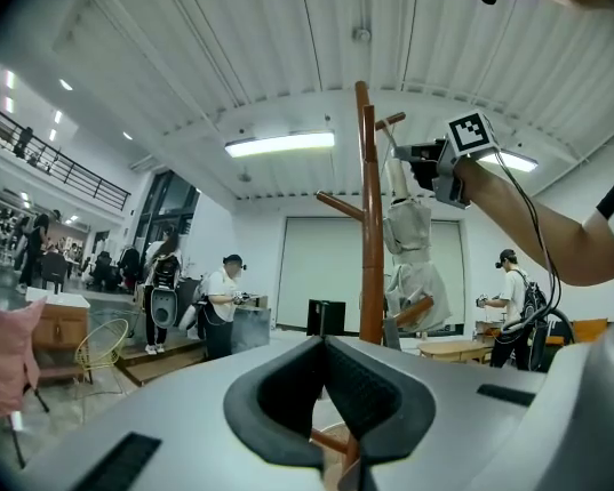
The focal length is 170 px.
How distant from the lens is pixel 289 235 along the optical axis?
3900 millimetres

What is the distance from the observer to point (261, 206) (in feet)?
13.124

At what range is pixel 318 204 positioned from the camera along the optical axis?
3.689m

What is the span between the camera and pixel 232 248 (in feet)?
13.129

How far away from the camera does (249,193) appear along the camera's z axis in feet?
12.351

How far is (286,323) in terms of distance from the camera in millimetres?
3547

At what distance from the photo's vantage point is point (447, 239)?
3.025 metres

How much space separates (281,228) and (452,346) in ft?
12.684

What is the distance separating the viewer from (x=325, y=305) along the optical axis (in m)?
2.258

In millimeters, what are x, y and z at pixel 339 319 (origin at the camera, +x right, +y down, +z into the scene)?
(460, 1091, 2390)

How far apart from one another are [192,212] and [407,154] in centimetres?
578.3

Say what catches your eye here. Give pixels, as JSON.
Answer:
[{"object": "umbrella", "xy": [411, 248]}]

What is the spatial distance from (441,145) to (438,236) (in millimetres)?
3831

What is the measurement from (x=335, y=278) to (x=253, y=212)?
2429 mm

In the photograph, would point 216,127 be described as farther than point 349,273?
No

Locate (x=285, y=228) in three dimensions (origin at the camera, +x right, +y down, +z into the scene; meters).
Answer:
(-0.495, -0.378, 3.925)

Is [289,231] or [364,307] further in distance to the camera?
[289,231]

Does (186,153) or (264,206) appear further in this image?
(264,206)
